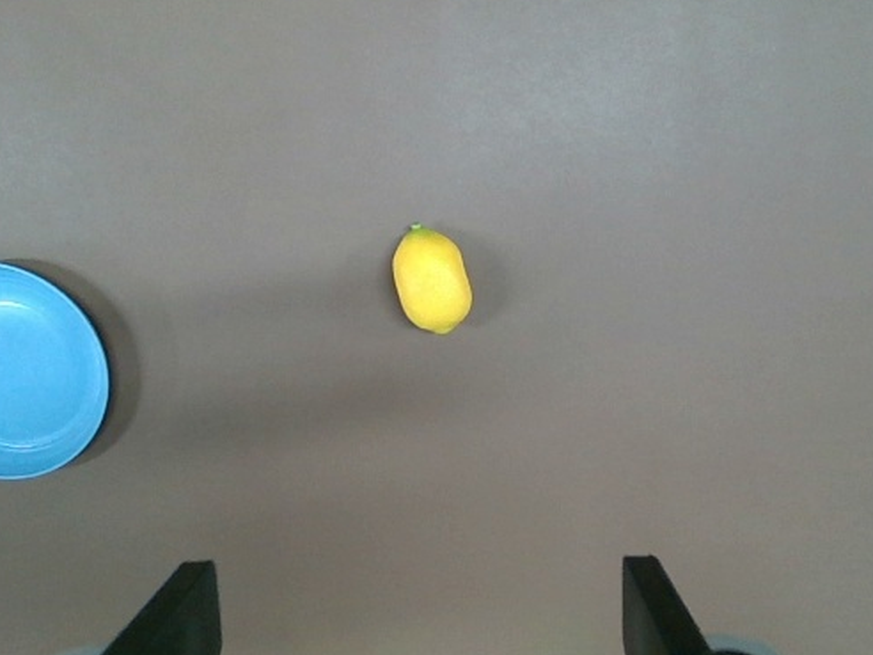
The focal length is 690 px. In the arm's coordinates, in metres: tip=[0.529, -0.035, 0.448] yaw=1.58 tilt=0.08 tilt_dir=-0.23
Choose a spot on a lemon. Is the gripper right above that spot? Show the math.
Lemon: pixel (430, 274)
Where the gripper would land: (458, 294)
Offset right in the image ≈ -0.022 m
Offset up in the image ≈ 0.017 m
Image right, in the arm's axes = (cos(yaw), sin(yaw)) = (cos(1.58), sin(1.58)) = (-0.009, 1.000)
Image up, in the arm's axes = (-sin(yaw), cos(yaw)) = (-1.000, -0.009)
Move = offset right × image right + offset up × image up = -0.022 × (-0.009, 1.000) + 0.017 × (-1.000, -0.009) = (-0.017, -0.022) m
New position = tip + move = (0.529, -0.035) + (-0.017, -0.022) = (0.512, -0.057) m
Length of the move = √((-0.017)² + (-0.022)²) = 0.028 m
Lined up (within 0.02 m)? 0.028 ≥ 0.02, so no
